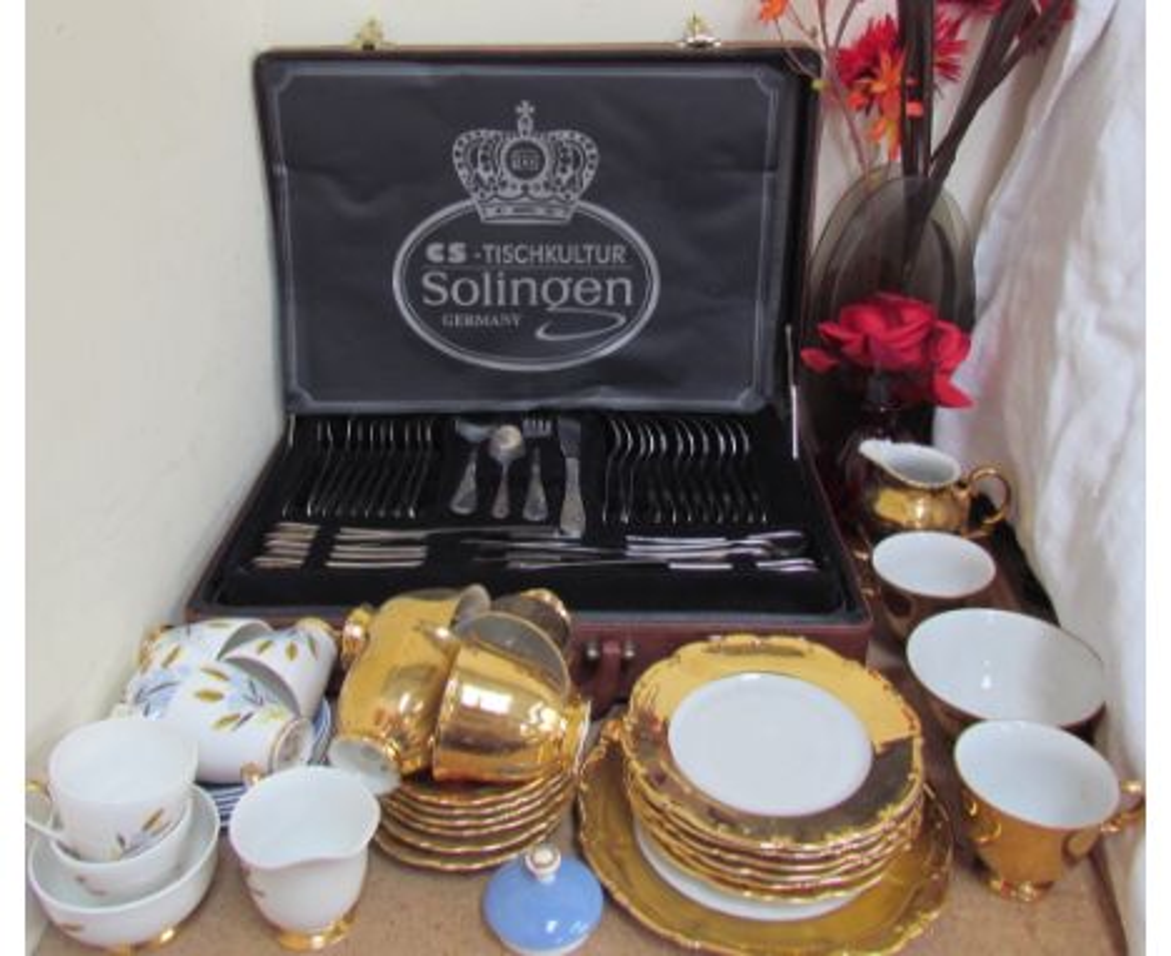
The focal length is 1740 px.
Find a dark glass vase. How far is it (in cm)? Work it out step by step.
Location: (884, 261)
Opposite edges: (829, 484), (917, 178)
Size in pixels = √((917 − 829)² + (484 − 178)²) = 318 px
Physical size ≈ 23.4 cm
Depth = focal length × physical size / size in pixels = 1740 × 23.4 / 318 = 128.0 cm
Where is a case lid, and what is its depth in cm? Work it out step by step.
Location: (536, 223)
Opposite edges: (276, 233), (806, 218)
Size in pixels = √((806 − 276)² + (233 − 218)²) = 530 px
Physical size ≈ 40.2 cm
Depth = focal length × physical size / size in pixels = 1740 × 40.2 / 530 = 132.0 cm
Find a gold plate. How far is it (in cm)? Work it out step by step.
Location: (791, 664)
Opposite edges: (624, 719), (922, 767)
Size in pixels = √((922 − 624)² + (767 − 719)²) = 302 px
Physical size ≈ 18.0 cm
Depth = focal length × physical size / size in pixels = 1740 × 18.0 / 302 = 103.7 cm
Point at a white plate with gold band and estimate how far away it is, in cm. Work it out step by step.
Location: (771, 744)
Opposite edges: (624, 719), (922, 769)
Size in pixels = √((922 − 624)² + (769 − 719)²) = 302 px
Physical size ≈ 18.0 cm
Depth = focal length × physical size / size in pixels = 1740 × 18.0 / 302 = 103.7 cm
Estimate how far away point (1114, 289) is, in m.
1.136
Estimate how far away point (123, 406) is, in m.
1.075
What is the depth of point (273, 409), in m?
1.355
